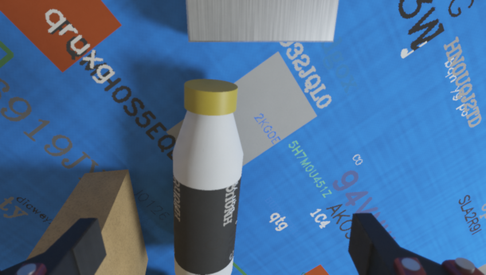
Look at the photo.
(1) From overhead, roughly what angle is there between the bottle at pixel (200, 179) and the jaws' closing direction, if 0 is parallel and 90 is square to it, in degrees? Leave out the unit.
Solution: 83
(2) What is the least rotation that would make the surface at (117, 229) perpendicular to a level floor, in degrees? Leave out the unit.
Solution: 0
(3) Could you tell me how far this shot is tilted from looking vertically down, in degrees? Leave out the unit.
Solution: 26
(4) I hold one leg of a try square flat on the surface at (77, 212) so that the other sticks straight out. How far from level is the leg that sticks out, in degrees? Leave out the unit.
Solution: 0
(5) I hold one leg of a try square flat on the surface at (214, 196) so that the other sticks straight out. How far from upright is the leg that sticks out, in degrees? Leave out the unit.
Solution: 8
